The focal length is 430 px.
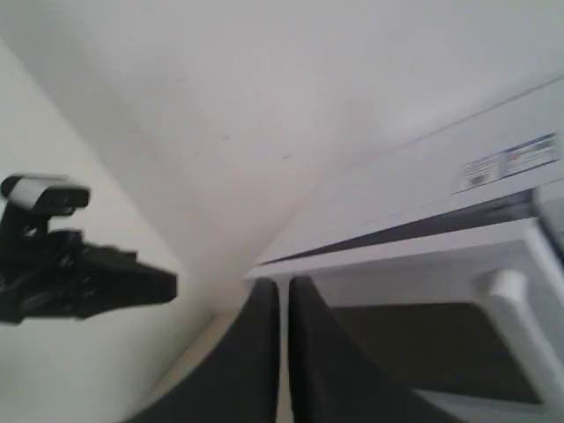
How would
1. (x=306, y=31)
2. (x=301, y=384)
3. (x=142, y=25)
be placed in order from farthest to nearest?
(x=142, y=25)
(x=306, y=31)
(x=301, y=384)

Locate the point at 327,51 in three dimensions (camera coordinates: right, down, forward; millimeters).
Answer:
(72, -219, 671)

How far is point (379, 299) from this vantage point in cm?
44.6

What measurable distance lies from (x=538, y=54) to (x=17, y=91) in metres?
1.03

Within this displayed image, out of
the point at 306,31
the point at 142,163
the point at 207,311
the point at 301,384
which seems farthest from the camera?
the point at 207,311

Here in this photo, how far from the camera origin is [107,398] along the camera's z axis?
3.080ft

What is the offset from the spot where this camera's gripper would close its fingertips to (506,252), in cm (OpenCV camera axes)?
(17.4, 1.2, 22.1)

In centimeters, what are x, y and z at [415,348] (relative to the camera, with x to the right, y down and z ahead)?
(14.4, 16.6, 46.9)

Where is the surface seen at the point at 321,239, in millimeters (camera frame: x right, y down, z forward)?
(49, 56, 528)

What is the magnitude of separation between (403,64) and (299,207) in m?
0.34

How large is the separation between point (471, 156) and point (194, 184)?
630 millimetres

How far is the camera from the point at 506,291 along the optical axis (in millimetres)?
332

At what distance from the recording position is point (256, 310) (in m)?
0.10

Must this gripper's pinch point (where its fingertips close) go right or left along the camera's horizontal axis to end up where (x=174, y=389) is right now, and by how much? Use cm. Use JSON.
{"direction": "left", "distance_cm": 1.9}

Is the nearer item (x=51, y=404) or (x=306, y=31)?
(x=306, y=31)

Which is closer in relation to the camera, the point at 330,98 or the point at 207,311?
the point at 330,98

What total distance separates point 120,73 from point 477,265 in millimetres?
788

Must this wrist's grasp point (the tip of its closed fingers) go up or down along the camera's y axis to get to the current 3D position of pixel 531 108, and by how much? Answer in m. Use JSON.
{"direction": "up", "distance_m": 0.131}

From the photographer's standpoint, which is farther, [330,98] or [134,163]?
[134,163]

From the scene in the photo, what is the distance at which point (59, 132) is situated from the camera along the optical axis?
1039 millimetres

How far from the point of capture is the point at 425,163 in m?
0.55

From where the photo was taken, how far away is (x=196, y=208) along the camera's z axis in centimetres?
100.2

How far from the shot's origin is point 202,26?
0.75 meters

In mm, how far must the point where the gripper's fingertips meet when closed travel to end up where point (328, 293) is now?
370

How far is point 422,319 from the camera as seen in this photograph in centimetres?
43.9

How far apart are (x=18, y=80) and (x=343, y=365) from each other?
115.4 centimetres

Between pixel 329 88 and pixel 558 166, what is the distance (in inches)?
15.96
